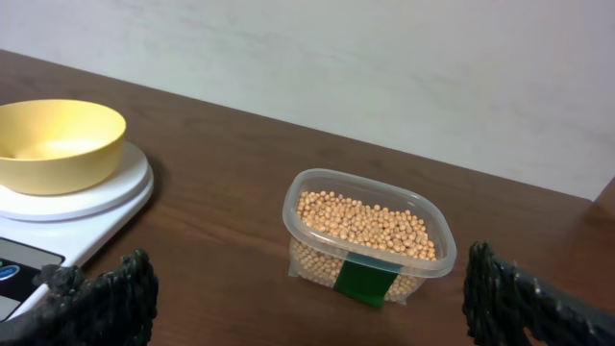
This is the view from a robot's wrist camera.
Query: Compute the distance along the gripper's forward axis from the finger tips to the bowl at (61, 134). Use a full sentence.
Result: Along the tool axis, the bowl at (61, 134) sits beyond the tool tip by 239 millimeters.
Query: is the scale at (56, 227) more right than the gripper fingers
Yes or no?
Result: no
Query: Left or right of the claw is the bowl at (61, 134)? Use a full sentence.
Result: Compared with the jaws, the bowl at (61, 134) is off to the left.
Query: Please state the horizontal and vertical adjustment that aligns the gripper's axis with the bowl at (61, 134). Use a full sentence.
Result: To center the bowl at (61, 134) on the tool axis, the gripper moves 259 millimeters to the left and 29 millimeters down.
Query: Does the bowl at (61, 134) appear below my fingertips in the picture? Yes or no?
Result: No.
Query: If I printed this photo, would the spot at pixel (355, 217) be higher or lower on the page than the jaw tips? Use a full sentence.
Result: In the photo, the spot at pixel (355, 217) appears higher than the jaw tips.
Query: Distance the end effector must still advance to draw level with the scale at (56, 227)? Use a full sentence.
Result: Looking down the gripper's axis, the fingertips are behind the scale at (56, 227) by 151 millimeters.
